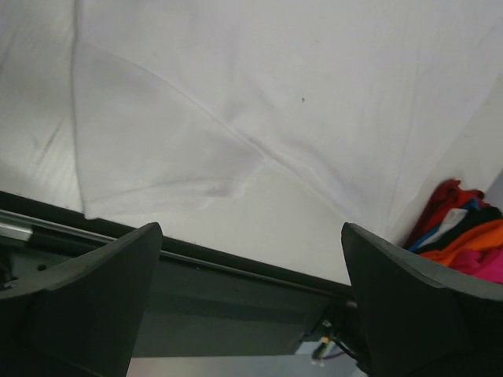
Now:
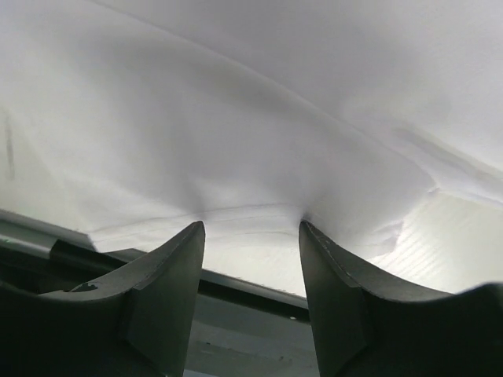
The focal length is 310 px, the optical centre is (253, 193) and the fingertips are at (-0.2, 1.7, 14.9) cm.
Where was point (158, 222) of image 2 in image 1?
[136, 192]
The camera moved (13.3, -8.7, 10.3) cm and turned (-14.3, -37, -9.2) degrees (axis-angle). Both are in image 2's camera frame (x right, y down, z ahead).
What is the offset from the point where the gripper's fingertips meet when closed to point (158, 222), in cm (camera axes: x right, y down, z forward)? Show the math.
In image 1: (136, 192)
Lens distortion: small
Without the rotation = (136, 192) rotated by (14.3, 37, 9.2) degrees = (352, 109)
Shift in x = 352 - 158 = 194 px
Pixels from centre = 352 - 253 = 99 px
Depth = (focal length * move right - pixels from centre * move ahead) / shift = (310 * 13.3 - 99 * 10.3) / 194 = (4123 - 1019.7) / 194 = 3103.3 / 194 = 16.0 cm
Right of the camera = (x - centre x) * depth / focal length = (158 - 253) * 16.0 / 310 = -4.9 cm
Down from the camera = (y - centre y) * depth / focal length = (222 - 193) * 16.0 / 310 = 1.5 cm
From the fingertips = (right, down, depth) - fingertips = (-4.9, 1.5, 16.0) - (-0.2, 1.7, 14.9) = (-4.7, -0.2, 1.1) cm
Is that point where the fingertips would close? maybe
